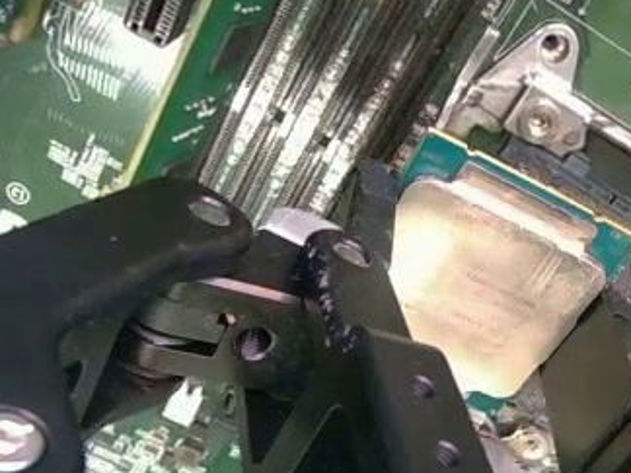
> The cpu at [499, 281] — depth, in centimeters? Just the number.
14.0
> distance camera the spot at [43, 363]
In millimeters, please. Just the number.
72
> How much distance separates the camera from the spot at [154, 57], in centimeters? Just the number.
16.3
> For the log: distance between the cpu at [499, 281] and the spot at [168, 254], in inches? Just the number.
2.7
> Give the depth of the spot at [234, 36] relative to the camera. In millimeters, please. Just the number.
140
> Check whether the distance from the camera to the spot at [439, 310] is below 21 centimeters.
yep
